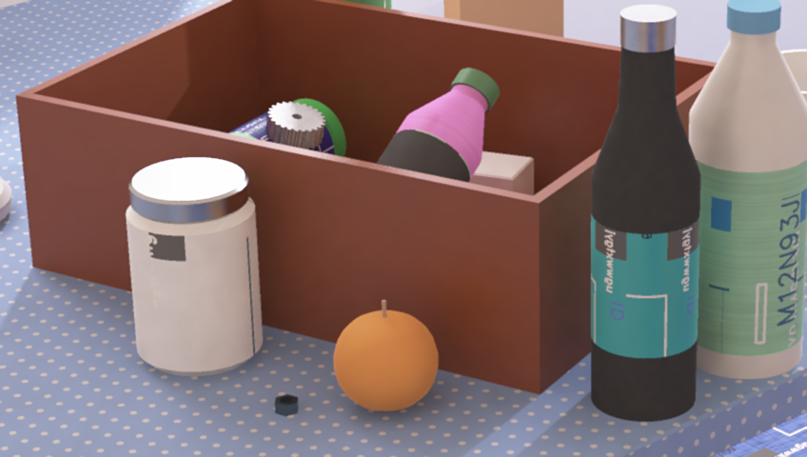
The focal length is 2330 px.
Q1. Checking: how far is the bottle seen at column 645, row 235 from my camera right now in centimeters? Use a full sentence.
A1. Measured from the camera, the bottle seen at column 645, row 235 is 127cm away.

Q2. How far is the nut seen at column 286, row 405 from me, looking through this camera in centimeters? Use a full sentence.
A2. Along the camera's viewing axis, the nut seen at column 286, row 405 is 133cm out.

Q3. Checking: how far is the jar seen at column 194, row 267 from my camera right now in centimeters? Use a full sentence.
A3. Along the camera's viewing axis, the jar seen at column 194, row 267 is 135cm out.

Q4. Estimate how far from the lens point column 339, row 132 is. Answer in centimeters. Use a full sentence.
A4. The scene depth at point column 339, row 132 is 162cm.

